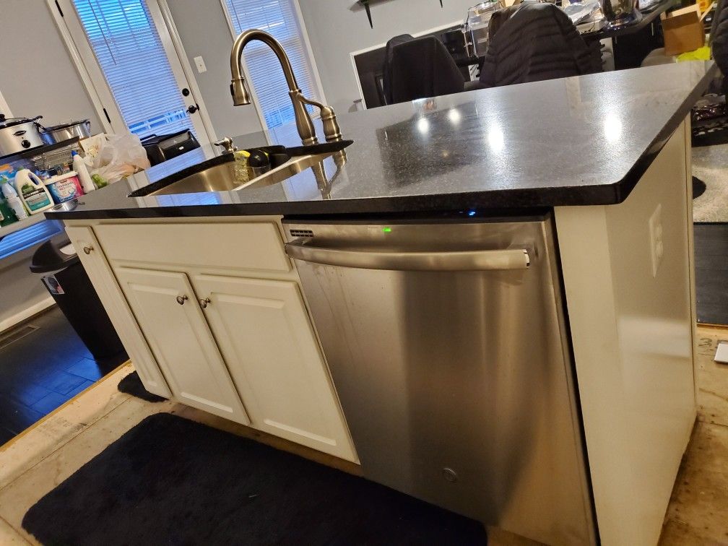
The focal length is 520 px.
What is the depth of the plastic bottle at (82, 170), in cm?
286.9
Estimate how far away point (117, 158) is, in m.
2.81
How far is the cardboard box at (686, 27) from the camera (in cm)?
323.4
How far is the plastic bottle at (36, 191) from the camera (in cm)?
283.6
